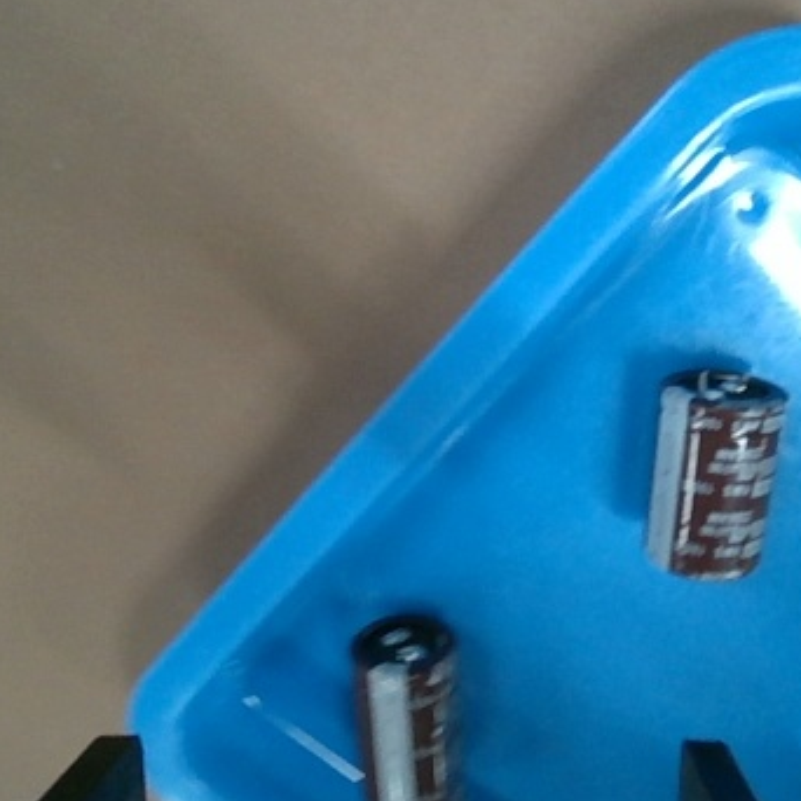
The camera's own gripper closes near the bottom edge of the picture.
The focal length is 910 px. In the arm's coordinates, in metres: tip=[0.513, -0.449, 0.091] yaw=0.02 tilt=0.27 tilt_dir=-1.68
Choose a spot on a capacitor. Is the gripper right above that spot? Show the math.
Capacitor: pixel (406, 652)
Where the gripper would land: (442, 550)
Gap right in the image ≈ -0.009 m
Gap up in the image ≈ -0.021 m
Image right, in the arm's axes = (cos(yaw), sin(yaw)) = (cos(0.02), sin(0.02)) = (1.000, 0.020)
Image up, in the arm's axes = (-sin(yaw), cos(yaw)) = (-0.020, 1.000)
Move = gap right · image right + gap up · image up = -0.009 · (1.000, 0.020) + (-0.021) · (-0.020, 1.000) = (-0.009, -0.021) m
Goal = tip + move = (0.513, -0.449) + (-0.009, -0.021) = (0.504, -0.470) m
Distance to move = √((-0.009)² + (-0.021)²) = 0.023 m
Lined up (within 0.02 m)? 0.023 ≥ 0.02, so no
